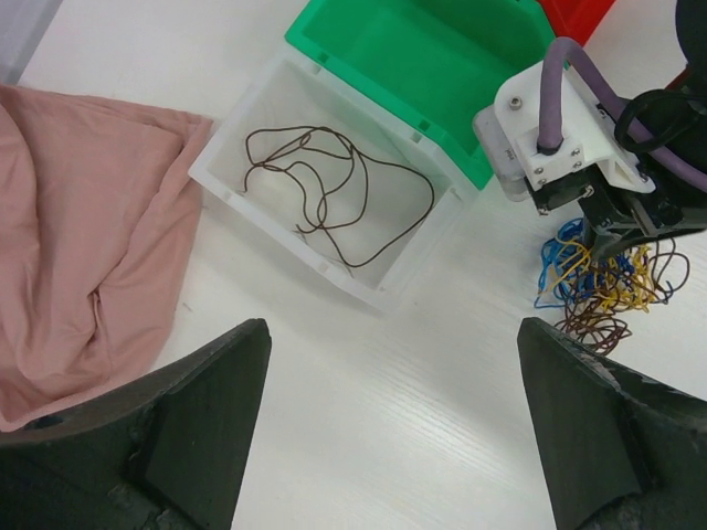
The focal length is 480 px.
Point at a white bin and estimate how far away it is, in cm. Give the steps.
Pixel: (298, 96)
Edges: (237, 104), (432, 249)
Apparent size = √((432 − 237)² + (249 − 104)²) = 243 px
True size ≈ 17.9 cm
Depth = focal length × true size / apparent size = 480 × 17.9 / 243 = 35.4 cm
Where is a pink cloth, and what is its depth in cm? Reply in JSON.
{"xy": [61, 193], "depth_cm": 42.7}
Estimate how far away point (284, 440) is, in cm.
40.7
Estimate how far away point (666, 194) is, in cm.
22.3
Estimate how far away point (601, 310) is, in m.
0.377
